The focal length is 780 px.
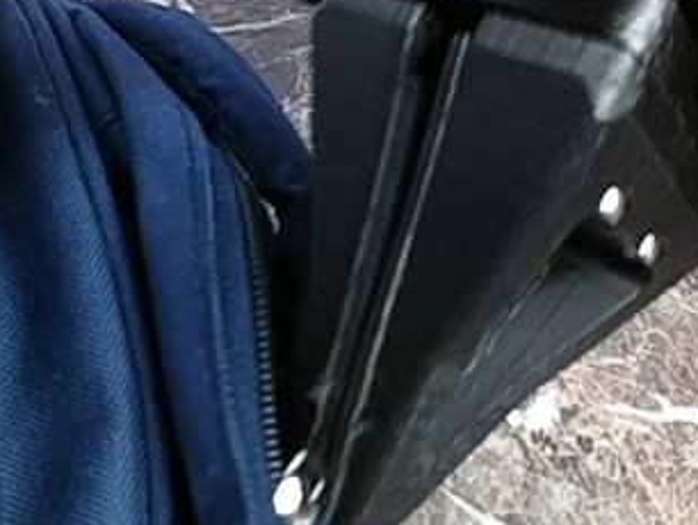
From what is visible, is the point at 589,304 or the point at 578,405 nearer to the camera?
the point at 589,304

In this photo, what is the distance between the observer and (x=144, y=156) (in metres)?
0.123

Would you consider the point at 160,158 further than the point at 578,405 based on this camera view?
No

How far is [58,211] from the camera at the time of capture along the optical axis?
11.7 cm

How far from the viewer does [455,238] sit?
98 mm

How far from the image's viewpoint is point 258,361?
10.9cm

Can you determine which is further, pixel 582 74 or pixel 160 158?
pixel 160 158

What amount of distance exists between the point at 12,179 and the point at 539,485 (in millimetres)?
145

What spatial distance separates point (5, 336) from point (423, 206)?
6.1 centimetres

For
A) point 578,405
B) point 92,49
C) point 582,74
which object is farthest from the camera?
point 578,405

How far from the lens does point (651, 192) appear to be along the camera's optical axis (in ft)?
0.332

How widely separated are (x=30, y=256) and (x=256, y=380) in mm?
40

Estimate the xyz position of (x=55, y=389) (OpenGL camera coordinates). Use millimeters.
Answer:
(-42, -18, -105)

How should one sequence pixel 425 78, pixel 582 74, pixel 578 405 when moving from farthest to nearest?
pixel 578 405 → pixel 425 78 → pixel 582 74

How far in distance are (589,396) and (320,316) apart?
0.128 m

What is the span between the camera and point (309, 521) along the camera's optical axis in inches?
4.19

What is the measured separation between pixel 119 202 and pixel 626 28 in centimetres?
8.3

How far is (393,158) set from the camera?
0.345 feet

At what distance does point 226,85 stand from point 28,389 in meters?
0.066

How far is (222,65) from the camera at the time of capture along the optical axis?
14.0 centimetres

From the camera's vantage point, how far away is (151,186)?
0.399ft

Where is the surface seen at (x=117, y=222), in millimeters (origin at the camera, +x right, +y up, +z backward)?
(-37, 7, -122)

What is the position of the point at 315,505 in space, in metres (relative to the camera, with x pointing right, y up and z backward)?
(-0.005, -0.035, -0.110)
